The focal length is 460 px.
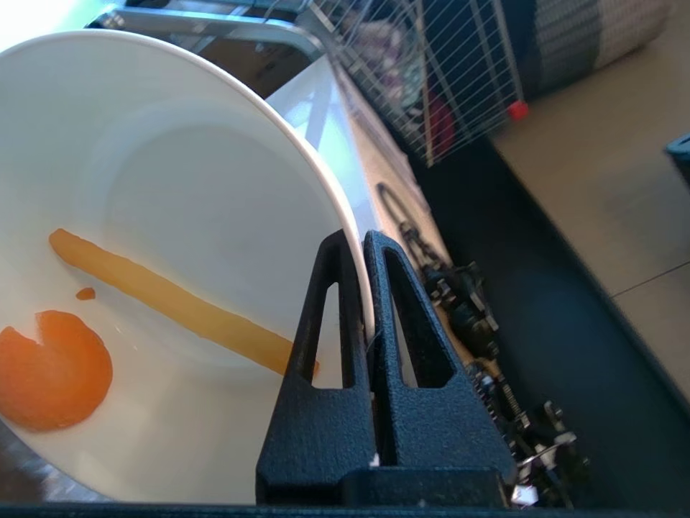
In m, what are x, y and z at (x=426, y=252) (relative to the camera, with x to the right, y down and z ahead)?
(0.109, -0.009, 0.631)

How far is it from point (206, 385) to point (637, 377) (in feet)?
2.32

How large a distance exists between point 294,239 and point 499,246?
0.86 m

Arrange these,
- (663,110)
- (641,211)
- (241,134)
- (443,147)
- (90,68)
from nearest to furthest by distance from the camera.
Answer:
(90,68) < (241,134) < (641,211) < (663,110) < (443,147)

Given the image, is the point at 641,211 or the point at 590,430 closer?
the point at 590,430

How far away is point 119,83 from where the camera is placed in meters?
0.12

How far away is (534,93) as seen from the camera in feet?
3.36

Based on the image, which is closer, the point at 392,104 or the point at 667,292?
the point at 667,292

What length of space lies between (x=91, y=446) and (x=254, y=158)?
102 mm

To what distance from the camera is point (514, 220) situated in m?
0.95

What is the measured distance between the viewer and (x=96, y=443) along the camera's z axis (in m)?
0.14

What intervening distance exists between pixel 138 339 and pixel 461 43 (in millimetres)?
922

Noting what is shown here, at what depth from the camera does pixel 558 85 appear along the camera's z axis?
40.55 inches

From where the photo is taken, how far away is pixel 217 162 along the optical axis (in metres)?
0.14

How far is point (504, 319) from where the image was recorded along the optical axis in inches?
33.30

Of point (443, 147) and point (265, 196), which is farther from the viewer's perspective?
point (443, 147)

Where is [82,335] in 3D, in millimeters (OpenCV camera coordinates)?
(-86, 25, 146)

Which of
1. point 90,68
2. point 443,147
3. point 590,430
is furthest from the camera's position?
point 443,147

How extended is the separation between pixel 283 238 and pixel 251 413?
62 millimetres

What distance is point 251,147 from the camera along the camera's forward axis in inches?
5.27

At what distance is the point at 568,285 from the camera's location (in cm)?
80.9

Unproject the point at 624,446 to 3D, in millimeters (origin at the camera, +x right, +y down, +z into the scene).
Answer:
(379, 255, 641)

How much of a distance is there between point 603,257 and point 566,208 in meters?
0.13
